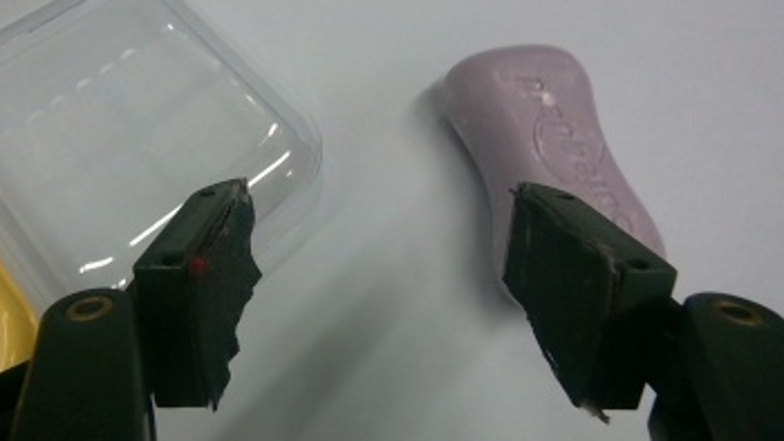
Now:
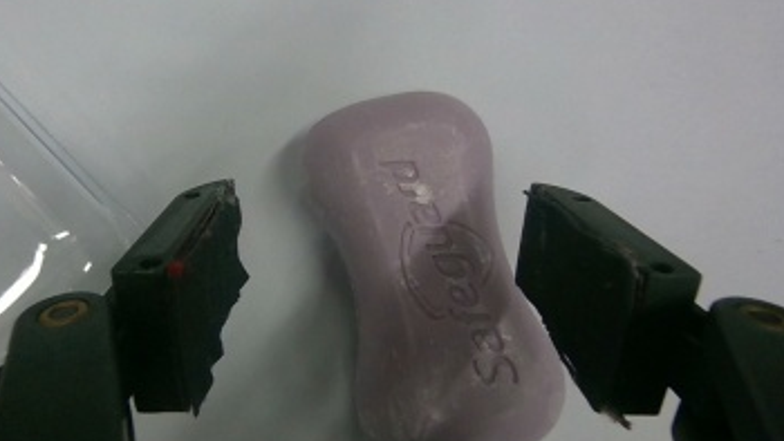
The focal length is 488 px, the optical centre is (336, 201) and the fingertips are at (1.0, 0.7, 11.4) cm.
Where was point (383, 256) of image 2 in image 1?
[519, 139]
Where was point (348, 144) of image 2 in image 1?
[489, 66]
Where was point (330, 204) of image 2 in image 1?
[473, 111]
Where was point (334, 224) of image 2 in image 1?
[476, 127]
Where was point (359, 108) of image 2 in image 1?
[493, 51]
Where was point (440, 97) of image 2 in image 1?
[553, 47]
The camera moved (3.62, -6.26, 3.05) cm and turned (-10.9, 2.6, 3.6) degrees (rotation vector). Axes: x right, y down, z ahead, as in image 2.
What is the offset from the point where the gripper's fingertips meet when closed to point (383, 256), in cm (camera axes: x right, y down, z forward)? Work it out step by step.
Match in image 1: (519, 139)
Lens distortion: small
Corrected for the turn = (519, 139) rotated by (10.9, -2.6, -3.6) degrees = (494, 32)
Shift in y = 32 - 256 = -224 px
Pixels from centre = 32 - 201 = -169 px
Depth = (focal length · move down - pixels from centre · move ahead) / shift = (488 · (-6.26) - (-169) · 3.05) / (-224) = (-3054.88 - (-515.45)) / (-224) = -2539.43 / (-224) = 11.3 cm
Right of the camera = (x - centre x) · depth / focal length = (383 - 336) · 11.3 / 488 = 1.1 cm
Down from the camera = (y - centre y) · depth / focal length = (256 - 201) · 11.3 / 488 = 1.3 cm
From the fingertips = (right, down, depth) - fingertips = (1.1, 1.3, 11.3) - (1.0, 0.7, 11.4) = (0.1, 0.6, -0.1) cm
Would the fingertips close on that exact spot? yes
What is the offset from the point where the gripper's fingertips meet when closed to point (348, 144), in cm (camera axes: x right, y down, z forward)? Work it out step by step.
Match in image 1: (489, 66)
Lens distortion: small
Corrected for the turn = (489, 66) rotated by (10.9, -2.6, -3.6) degrees = (463, -48)
Shift in y = -48 - 144 = -192 px
Pixels from centre = -48 - 201 = -249 px
Depth = (focal length · move down - pixels from centre · move ahead) / shift = (488 · (-6.26) - (-249) · 3.05) / (-192) = (-3054.88 - (-759.45)) / (-192) = -2295.43 / (-192) = 12.0 cm
Right of the camera = (x - centre x) · depth / focal length = (348 - 336) · 12.0 / 488 = 0.3 cm
Down from the camera = (y - centre y) · depth / focal length = (144 - 201) · 12.0 / 488 = -1.4 cm
From the fingertips = (right, down, depth) - fingertips = (0.3, -1.4, 12.0) - (1.0, 0.7, 11.4) = (-0.7, -2.1, 0.6) cm
Would the fingertips close on that exact spot? no
